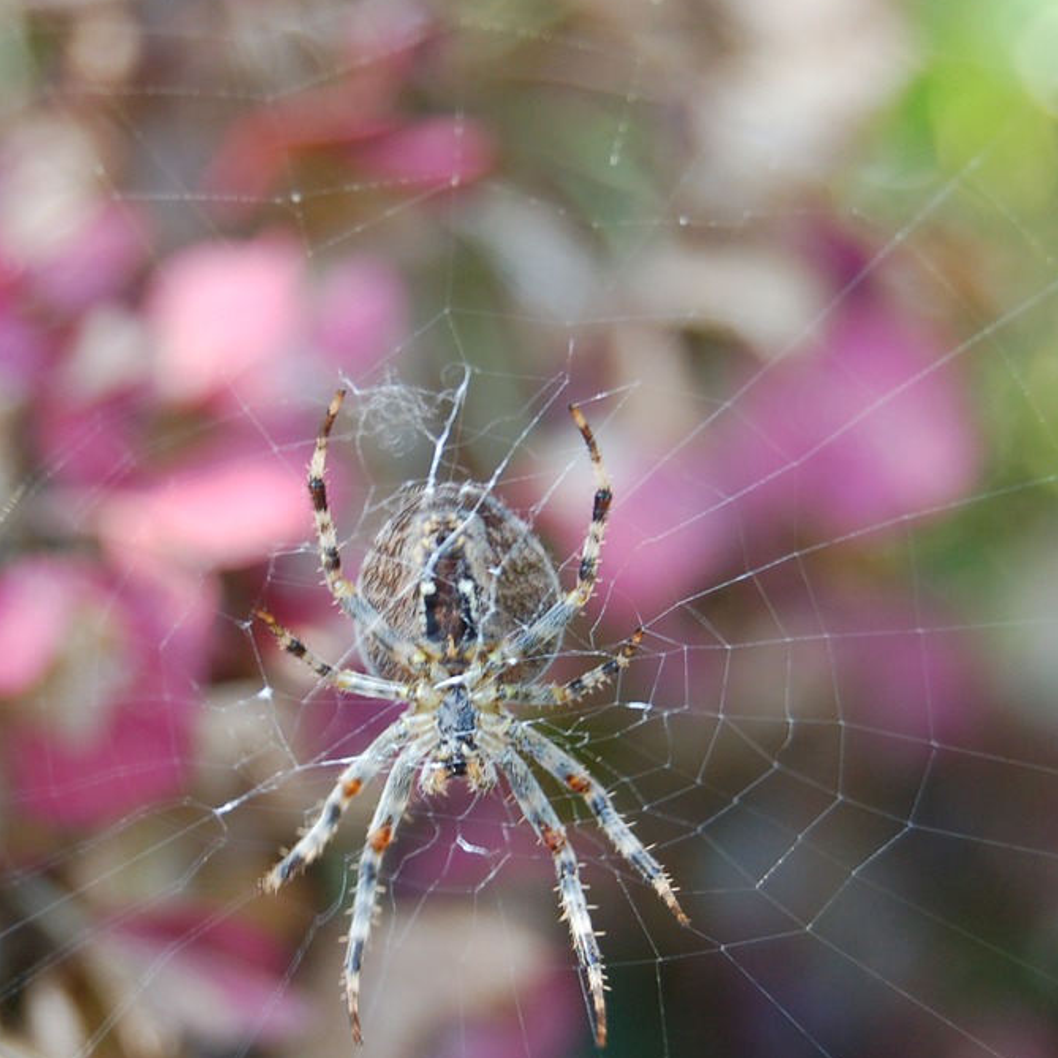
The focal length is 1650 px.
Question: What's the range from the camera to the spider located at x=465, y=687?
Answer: Approx. 9.8 centimetres.

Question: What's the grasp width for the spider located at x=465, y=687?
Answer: Approx. 2.0 centimetres.

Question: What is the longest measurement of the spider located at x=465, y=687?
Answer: Approx. 4.0 centimetres.

